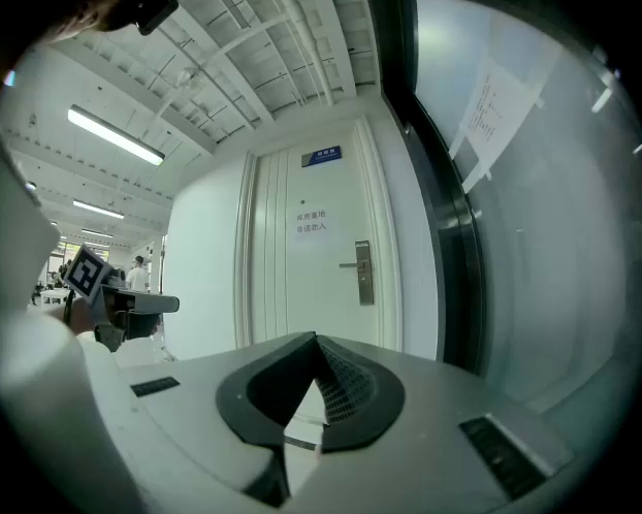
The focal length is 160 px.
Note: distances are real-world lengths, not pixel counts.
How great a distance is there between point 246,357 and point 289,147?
1.440 meters

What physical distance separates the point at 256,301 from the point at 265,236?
0.449 metres

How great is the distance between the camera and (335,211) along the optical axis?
2.983ft

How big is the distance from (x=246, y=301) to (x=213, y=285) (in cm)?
37.4

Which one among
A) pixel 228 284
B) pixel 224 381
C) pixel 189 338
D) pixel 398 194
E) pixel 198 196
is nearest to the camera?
pixel 224 381

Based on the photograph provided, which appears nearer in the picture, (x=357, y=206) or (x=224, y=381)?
(x=224, y=381)

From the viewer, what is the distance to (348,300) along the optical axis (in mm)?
808

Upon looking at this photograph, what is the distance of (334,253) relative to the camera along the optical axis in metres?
0.872

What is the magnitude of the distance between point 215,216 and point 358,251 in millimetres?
1246

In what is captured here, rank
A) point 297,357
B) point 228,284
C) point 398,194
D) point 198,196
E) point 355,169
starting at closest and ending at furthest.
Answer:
point 297,357, point 398,194, point 355,169, point 228,284, point 198,196

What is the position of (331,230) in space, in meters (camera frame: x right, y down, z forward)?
(0.063, -0.154, 0.898)

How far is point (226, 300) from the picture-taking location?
3.332 feet

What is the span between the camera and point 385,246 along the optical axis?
0.746 meters

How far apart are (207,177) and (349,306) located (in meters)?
1.902

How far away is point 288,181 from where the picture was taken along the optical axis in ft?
3.470

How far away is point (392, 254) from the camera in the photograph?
2.384 ft

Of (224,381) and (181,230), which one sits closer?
(224,381)

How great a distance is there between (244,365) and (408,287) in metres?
0.791

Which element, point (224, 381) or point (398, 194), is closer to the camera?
point (224, 381)

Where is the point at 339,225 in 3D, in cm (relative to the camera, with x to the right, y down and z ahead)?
(10.5, -18.3, 88.9)

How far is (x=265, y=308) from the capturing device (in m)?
0.955

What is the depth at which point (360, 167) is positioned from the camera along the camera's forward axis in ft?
2.931

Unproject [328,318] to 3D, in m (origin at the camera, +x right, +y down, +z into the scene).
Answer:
(0.043, 0.339, 0.824)
